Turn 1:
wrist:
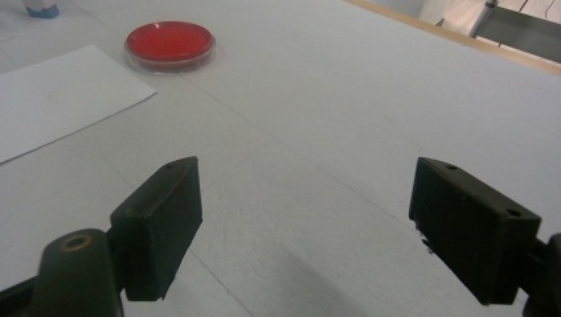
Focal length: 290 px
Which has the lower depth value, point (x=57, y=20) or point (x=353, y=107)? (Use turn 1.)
Point (x=353, y=107)
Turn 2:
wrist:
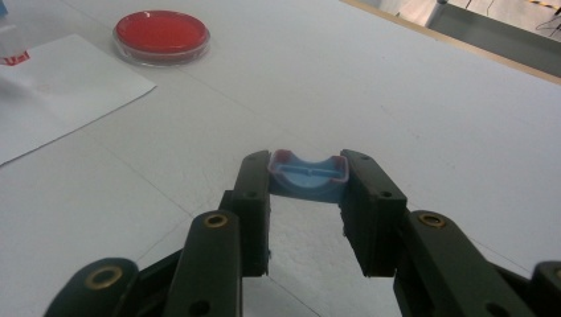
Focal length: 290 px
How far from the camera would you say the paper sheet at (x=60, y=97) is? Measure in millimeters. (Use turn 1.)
214 mm
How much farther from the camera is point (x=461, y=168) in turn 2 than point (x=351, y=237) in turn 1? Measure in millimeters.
56 mm
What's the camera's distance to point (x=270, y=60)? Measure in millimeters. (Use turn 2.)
273 mm
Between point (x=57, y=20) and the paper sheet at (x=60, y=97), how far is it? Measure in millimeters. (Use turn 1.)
145 mm
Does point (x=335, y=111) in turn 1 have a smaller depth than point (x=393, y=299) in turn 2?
No
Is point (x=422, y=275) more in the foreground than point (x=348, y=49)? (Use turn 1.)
Yes
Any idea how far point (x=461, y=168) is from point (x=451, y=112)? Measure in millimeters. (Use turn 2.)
74 mm
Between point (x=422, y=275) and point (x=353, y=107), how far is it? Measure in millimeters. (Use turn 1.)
139 mm
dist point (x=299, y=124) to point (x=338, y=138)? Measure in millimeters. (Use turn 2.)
30 mm
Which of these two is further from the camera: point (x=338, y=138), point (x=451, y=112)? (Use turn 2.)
Point (x=451, y=112)
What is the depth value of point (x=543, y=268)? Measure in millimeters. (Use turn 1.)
61 mm
